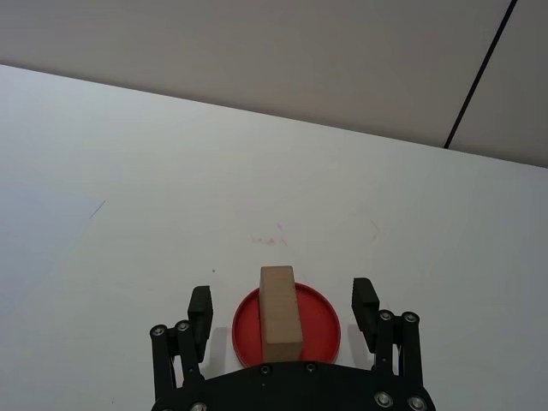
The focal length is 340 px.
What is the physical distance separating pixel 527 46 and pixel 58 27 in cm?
51.2

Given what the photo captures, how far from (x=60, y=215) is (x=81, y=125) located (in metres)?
0.131

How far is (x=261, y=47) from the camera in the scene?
36.4cm

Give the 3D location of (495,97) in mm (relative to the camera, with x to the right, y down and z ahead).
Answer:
(224, -111, 341)

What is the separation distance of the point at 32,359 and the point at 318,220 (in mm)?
221

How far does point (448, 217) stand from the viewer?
1.008 feet

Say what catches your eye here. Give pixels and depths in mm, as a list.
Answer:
- stamp [279,314]: 179 mm
- tabletop [129,171]: 315 mm

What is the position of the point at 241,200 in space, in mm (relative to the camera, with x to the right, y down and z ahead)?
(-30, -4, 301)

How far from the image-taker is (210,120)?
38.4 cm

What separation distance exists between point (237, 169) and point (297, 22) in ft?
0.535

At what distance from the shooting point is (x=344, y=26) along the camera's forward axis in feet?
1.088

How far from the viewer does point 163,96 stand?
41.1 centimetres

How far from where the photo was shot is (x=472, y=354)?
22.4cm

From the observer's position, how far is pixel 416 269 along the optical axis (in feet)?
0.876

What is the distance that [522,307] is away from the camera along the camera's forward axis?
25.1cm

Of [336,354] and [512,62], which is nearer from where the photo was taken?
[336,354]

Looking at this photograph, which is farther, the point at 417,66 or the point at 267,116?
the point at 267,116

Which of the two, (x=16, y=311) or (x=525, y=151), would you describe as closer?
(x=16, y=311)
